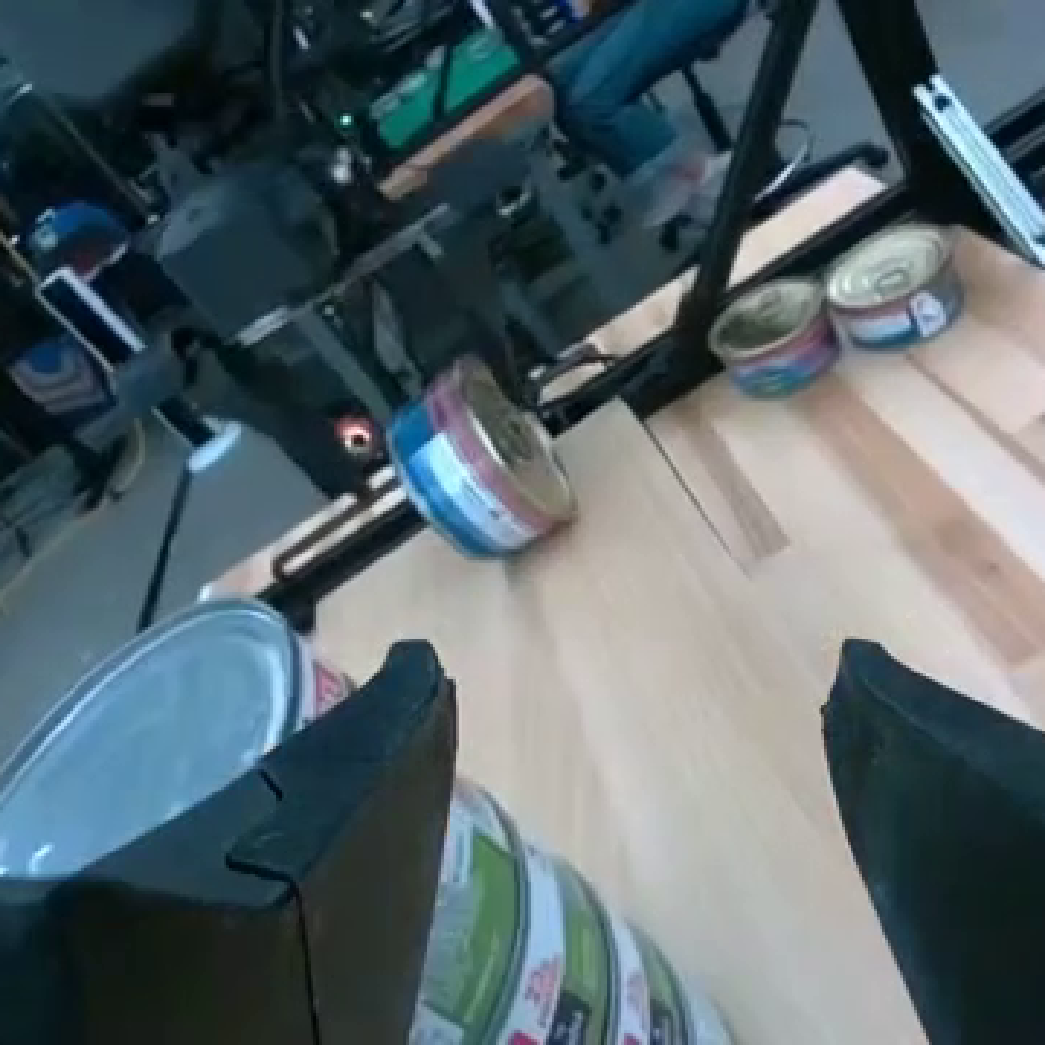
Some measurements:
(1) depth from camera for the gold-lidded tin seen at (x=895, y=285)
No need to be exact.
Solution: The gold-lidded tin seen at (x=895, y=285) sits about 0.61 m away.
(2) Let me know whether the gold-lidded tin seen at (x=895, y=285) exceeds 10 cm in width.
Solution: no
